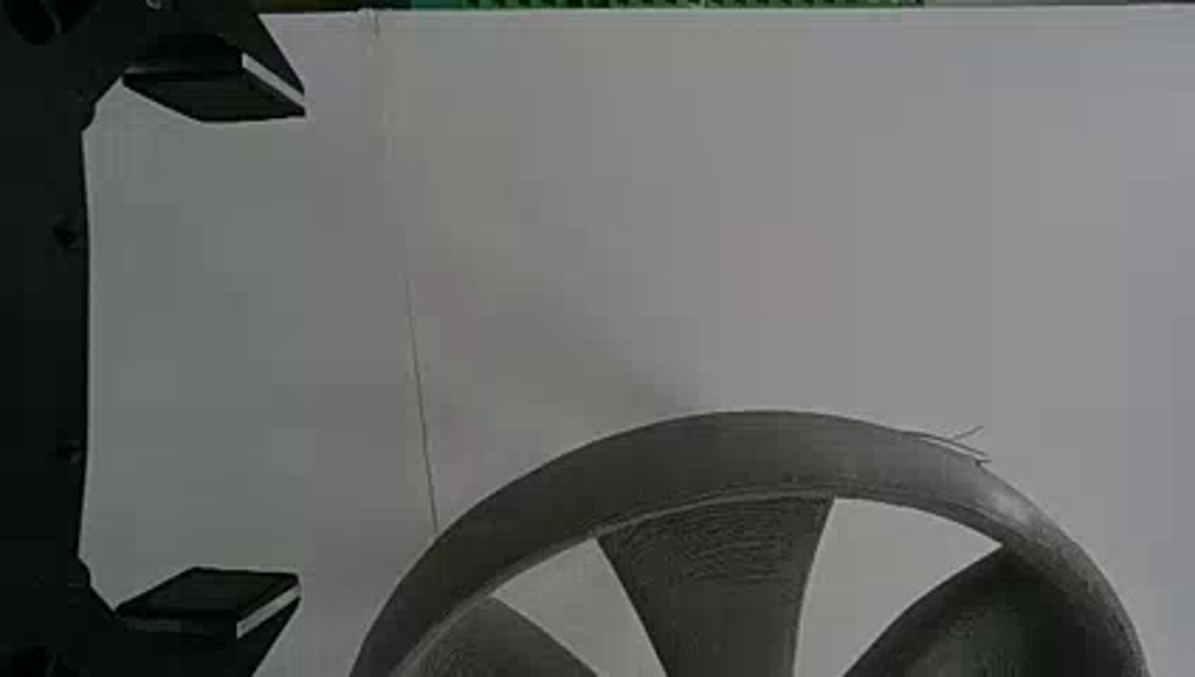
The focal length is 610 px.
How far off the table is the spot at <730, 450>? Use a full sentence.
Measured up from the table, the spot at <730, 450> is at 25.7 centimetres.
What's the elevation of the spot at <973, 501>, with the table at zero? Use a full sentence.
The spot at <973, 501> is 27.1 centimetres above the table.
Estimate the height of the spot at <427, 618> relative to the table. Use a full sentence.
Measured up from the table, the spot at <427, 618> is at 25.4 centimetres.
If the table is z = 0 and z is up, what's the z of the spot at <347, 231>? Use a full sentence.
The spot at <347, 231> is 0.0 centimetres above the table.
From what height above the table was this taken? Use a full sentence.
The lens's height over the table is 41.3 centimetres.
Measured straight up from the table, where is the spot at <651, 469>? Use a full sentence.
The spot at <651, 469> is 25.5 centimetres above the table.
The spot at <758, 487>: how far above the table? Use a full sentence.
Relative to the table, the height of the spot at <758, 487> is 26.7 centimetres.
